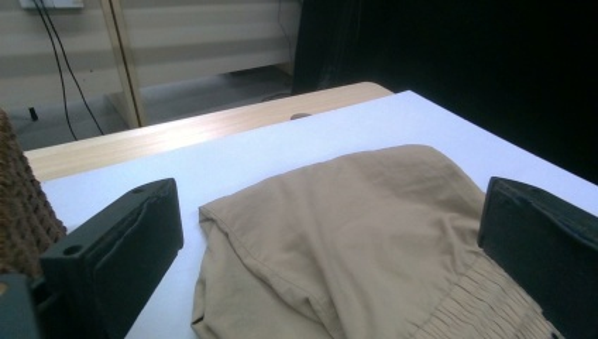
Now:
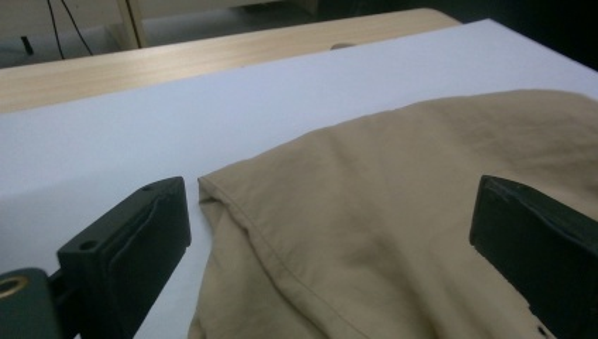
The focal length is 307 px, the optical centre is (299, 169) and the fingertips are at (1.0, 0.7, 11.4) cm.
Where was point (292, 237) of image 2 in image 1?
[254, 237]
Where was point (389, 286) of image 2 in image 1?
[306, 259]
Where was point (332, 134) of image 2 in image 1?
[281, 179]
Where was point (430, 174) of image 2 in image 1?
[342, 200]
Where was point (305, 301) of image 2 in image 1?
[258, 268]
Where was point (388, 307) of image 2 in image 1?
[305, 270]
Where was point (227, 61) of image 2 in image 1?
[215, 131]
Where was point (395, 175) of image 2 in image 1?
[319, 202]
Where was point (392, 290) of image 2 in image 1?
[307, 261]
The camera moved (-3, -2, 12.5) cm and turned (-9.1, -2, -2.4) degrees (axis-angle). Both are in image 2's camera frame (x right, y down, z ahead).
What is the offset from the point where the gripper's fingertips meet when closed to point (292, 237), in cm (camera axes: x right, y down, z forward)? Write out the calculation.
Match in image 1: (254, 237)
Lens distortion: small
With the camera's turn undone = (254, 237) rotated by (9.1, 2, 2.4) degrees = (264, 185)
Parallax in y = 185 − 237 = -52 px
Pixels from centre = 185 − 169 = 16 px
Depth = (focal length × move down − pixels from centre × move ahead) / parallax = (307 × (-2) − 16 × 12.5) / (-52) = (-614 − 200) / (-52) = -814 / (-52) = 15.7 cm
Right of the camera = (x − centre x) × depth / focal length = (292 − 299) × 15.7 / 307 = -0.4 cm
Down from the camera = (y − centre y) × depth / focal length = (237 − 169) × 15.7 / 307 = 3.5 cm
From the fingertips = (right, down, depth) − fingertips = (-0.4, 3.5, 15.7) − (1.0, 0.7, 11.4) = (-1.4, 2.8, 4.3) cm
Between the fingers? no
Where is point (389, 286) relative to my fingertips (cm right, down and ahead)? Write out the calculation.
Match in image 1: (306, 259)
Lens distortion: small
With the camera's turn undone = (306, 259) rotated by (9.1, 2, 2.4) degrees = (314, 209)
Parallax in y = 209 − 286 = -77 px
Pixels from centre = 209 − 169 = 40 px
Depth = (focal length × move down − pixels from centre × move ahead) / parallax = (307 × (-2) − 40 × 12.5) / (-77) = (-614 − 500) / (-77) = -1114 / (-77) = 14.5 cm
Right of the camera = (x − centre x) × depth / focal length = (389 − 299) × 14.5 / 307 = 4.3 cm
Down from the camera = (y − centre y) × depth / focal length = (286 − 169) × 14.5 / 307 = 5.5 cm
From the fingertips = (right, down, depth) − fingertips = (4.3, 5.5, 14.5) − (1.0, 0.7, 11.4) = (3.3, 4.8, 3.1) cm
Between the fingers? no
